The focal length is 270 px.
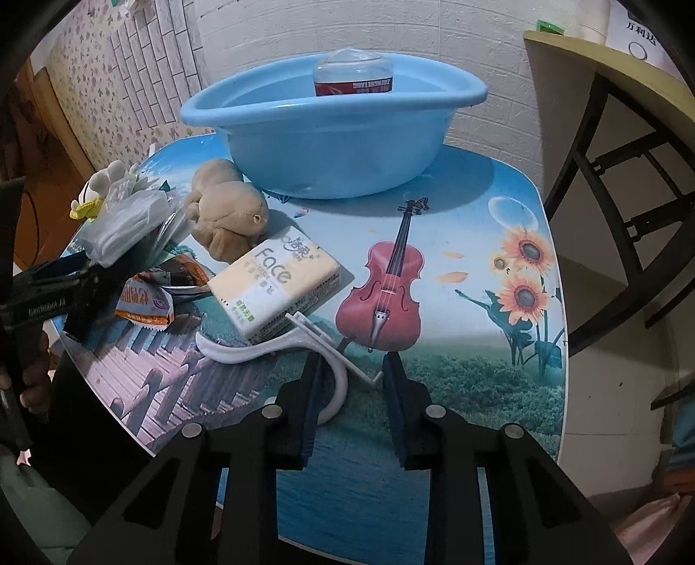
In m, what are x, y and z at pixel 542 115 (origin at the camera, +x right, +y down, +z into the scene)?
(0.474, -0.436, 0.411)

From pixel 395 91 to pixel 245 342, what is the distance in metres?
0.30

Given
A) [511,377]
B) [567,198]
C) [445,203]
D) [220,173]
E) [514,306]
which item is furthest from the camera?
[567,198]

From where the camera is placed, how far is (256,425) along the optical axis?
2.57 inches

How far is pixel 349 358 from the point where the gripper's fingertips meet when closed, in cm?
0.6

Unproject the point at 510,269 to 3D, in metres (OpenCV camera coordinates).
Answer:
(0.111, -0.017, 0.159)

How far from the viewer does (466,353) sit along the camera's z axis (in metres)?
0.13

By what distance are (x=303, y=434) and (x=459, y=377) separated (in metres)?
0.09

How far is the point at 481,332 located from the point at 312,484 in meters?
0.12

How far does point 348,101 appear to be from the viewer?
0.319 feet

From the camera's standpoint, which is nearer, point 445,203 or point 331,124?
point 331,124

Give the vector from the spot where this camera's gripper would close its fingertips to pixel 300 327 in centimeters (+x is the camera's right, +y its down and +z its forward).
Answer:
(-2.6, -2.0, 0.3)

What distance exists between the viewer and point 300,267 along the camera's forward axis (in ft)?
0.45

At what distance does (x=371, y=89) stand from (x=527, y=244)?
157 mm

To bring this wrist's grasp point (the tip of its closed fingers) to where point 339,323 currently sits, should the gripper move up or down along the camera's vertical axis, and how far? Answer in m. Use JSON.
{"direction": "up", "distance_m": 0.020}

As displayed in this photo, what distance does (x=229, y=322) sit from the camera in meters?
0.15

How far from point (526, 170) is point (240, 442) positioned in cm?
81.8

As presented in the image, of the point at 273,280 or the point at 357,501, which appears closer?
the point at 357,501

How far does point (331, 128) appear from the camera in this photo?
12.5 centimetres

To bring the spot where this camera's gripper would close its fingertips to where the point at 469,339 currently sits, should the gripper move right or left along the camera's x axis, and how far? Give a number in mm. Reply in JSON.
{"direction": "right", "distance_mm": 65}

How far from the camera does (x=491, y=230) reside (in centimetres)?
17.9

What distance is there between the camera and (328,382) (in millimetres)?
125

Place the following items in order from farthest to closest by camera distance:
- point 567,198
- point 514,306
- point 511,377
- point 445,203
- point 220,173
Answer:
point 567,198 → point 445,203 → point 220,173 → point 514,306 → point 511,377

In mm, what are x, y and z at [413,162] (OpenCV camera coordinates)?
(47, -96, 174)

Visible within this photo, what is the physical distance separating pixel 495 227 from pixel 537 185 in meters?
0.64

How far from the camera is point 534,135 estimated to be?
467 millimetres

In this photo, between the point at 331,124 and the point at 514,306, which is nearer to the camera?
the point at 331,124
